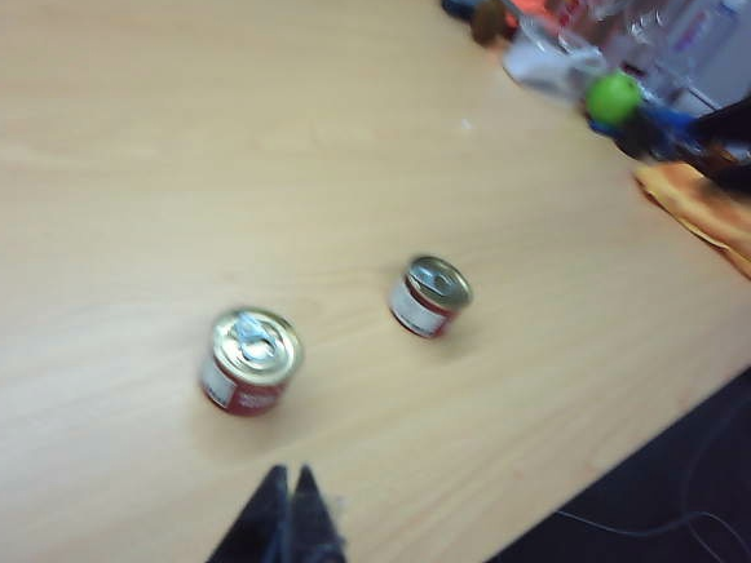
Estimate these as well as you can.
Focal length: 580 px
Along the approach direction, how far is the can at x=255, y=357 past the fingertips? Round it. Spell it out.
Twenty centimetres.

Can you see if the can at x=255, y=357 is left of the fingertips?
Yep.

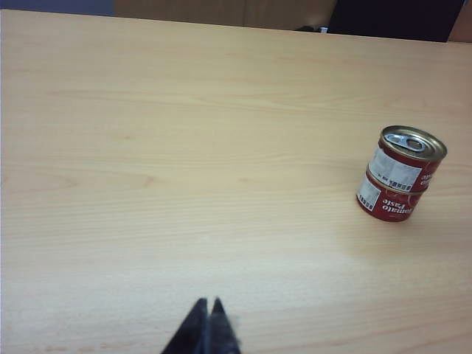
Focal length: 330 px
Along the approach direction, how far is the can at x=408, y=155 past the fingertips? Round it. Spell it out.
Nineteen centimetres.

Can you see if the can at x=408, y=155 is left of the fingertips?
Nope.

